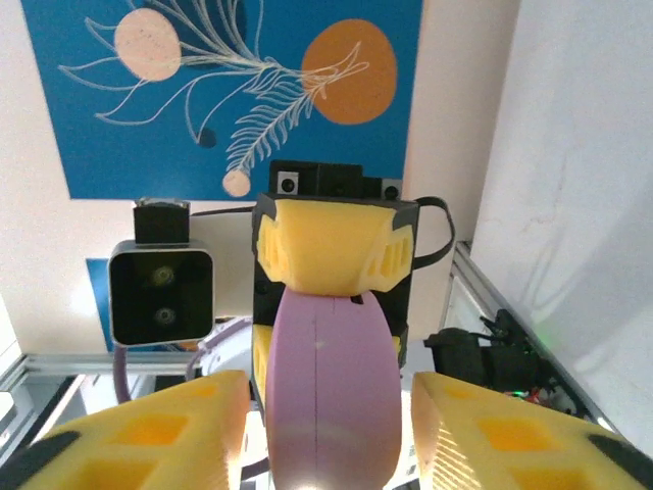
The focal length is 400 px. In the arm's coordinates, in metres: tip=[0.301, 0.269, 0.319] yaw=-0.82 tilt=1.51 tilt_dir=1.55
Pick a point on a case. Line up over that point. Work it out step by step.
Case: pixel (327, 369)
Where the gripper would land: right of the image
Error right in the image ≈ 0.018 m (as if seen from straight overhead; perspective puts the point's pixel left of the landing spot)
Error up in the image ≈ 0.004 m
Image right, in the arm's axes = (cos(yaw), sin(yaw)) = (cos(-0.82), sin(-0.82)) = (0.682, -0.731)
Image up, in the arm's axes = (-sin(yaw), cos(yaw)) = (0.731, 0.682)
Move = error right × image right + error up × image up = 0.018 × (0.682, -0.731) + 0.004 × (0.731, 0.682) = (0.015, -0.010) m
Target = tip + move = (0.301, 0.269) + (0.015, -0.010) = (0.316, 0.259) m
Length of the move = √(0.015² + (-0.010)²) = 0.018 m
Lined up before moving (within 0.02 m)? 0.018 < 0.02, so yes
